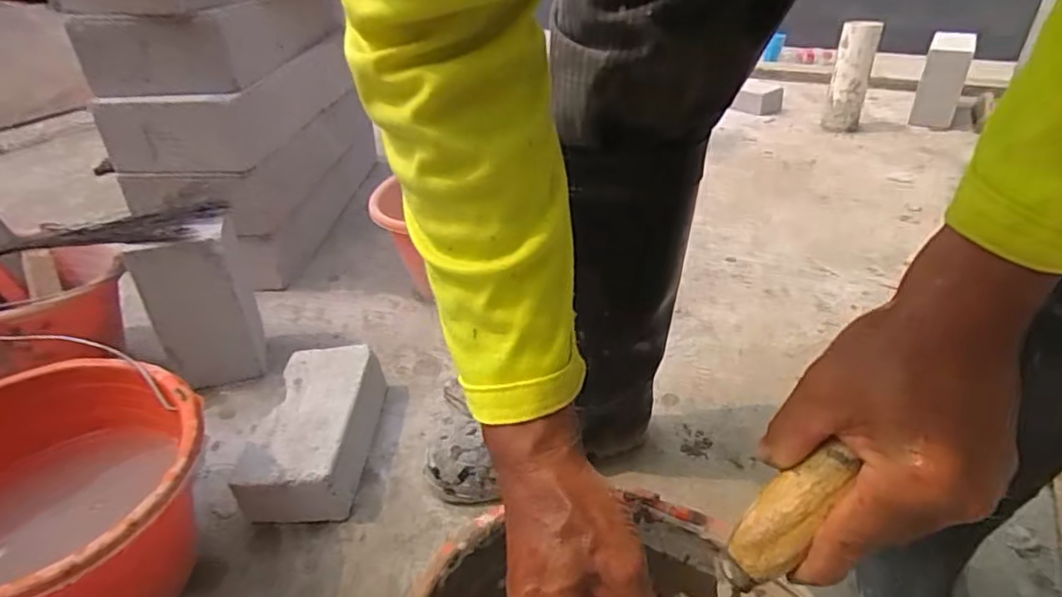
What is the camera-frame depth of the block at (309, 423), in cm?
65.1
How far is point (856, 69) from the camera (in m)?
1.560
